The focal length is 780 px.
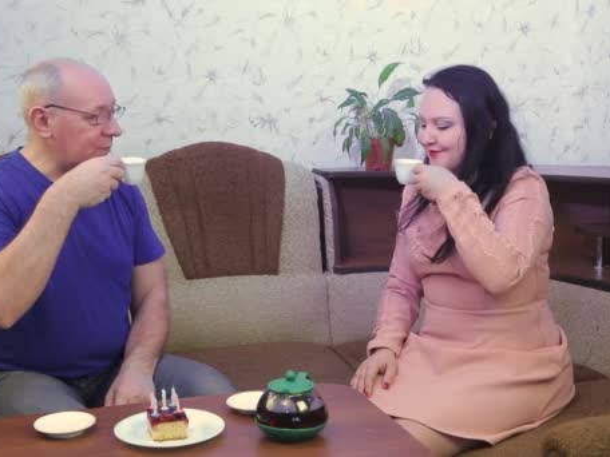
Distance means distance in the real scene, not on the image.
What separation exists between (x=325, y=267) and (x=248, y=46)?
861mm

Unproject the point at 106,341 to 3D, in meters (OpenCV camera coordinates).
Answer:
(-0.46, 0.26, 1.79)

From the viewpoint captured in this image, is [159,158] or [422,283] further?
[159,158]

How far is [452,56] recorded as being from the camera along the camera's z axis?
3.11 m

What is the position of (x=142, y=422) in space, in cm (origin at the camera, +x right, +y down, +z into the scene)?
(-28, 34, 134)

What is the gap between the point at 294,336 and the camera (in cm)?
261

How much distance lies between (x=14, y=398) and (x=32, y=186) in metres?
0.47

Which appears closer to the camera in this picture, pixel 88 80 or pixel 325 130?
pixel 88 80

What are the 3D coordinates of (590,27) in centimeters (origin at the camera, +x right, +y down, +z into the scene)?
(111, -78, 306)

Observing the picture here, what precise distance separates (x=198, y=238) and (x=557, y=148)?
61.3 inches

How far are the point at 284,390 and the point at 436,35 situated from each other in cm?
215

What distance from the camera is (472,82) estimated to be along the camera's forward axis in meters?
1.90

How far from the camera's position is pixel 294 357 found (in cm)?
238

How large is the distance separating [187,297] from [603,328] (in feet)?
4.17

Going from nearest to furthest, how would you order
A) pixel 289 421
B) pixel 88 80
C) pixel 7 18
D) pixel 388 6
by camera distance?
pixel 289 421, pixel 88 80, pixel 7 18, pixel 388 6

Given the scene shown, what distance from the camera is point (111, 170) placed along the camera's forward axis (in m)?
1.56

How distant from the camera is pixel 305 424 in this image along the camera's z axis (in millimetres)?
1259

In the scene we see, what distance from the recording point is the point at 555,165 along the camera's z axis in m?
3.14

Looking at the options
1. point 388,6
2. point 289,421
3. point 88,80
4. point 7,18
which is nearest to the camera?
point 289,421

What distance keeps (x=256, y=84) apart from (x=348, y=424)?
1760 mm

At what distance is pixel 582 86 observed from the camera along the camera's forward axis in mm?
3135

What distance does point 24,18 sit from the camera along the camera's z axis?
2570 millimetres
